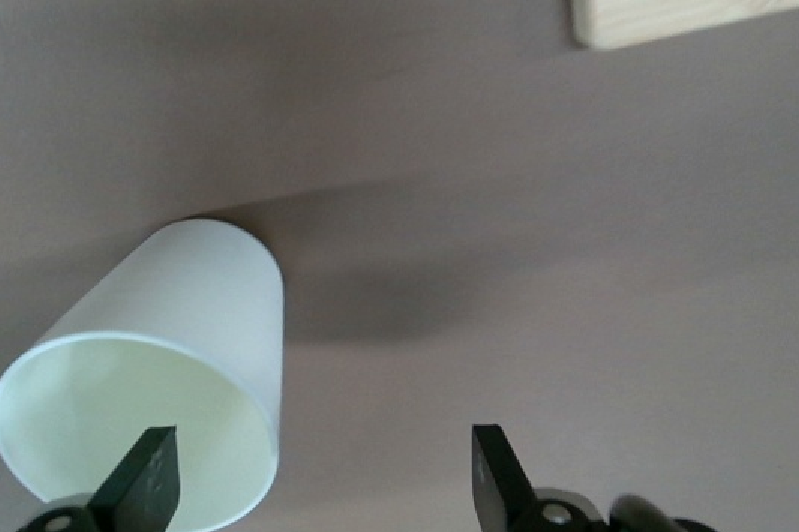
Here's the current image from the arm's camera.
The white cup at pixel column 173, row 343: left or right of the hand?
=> Left.
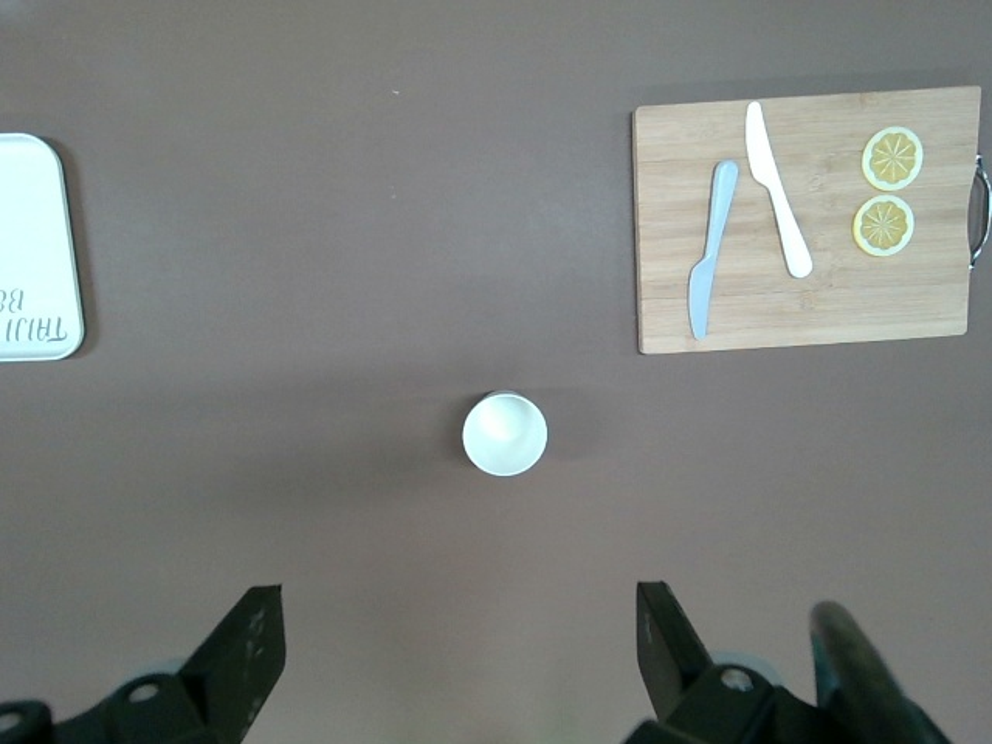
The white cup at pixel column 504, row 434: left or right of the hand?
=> Right.
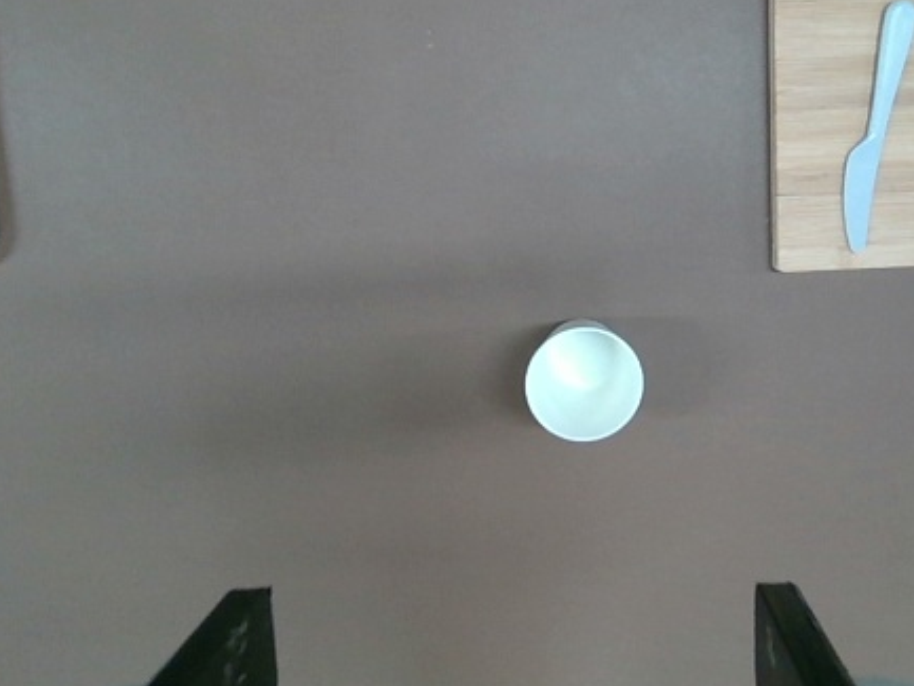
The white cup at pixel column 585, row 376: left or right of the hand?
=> Right.
